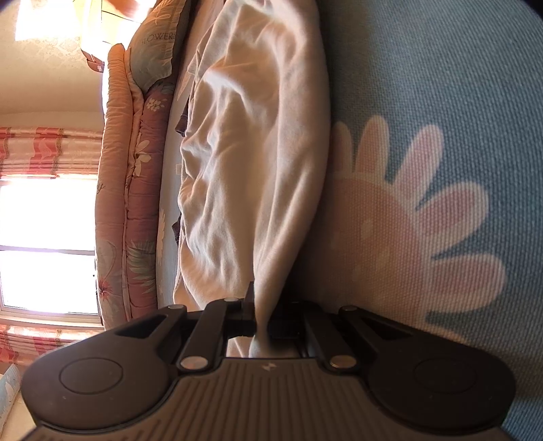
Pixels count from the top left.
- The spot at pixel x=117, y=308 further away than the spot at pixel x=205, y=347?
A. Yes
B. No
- A.
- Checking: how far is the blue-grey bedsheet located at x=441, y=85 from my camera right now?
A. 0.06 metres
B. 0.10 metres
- A.
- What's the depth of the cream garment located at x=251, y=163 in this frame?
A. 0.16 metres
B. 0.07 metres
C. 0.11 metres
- A.
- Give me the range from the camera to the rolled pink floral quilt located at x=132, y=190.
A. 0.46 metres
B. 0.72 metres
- B.
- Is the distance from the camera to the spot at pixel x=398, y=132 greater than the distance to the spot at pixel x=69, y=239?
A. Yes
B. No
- B.
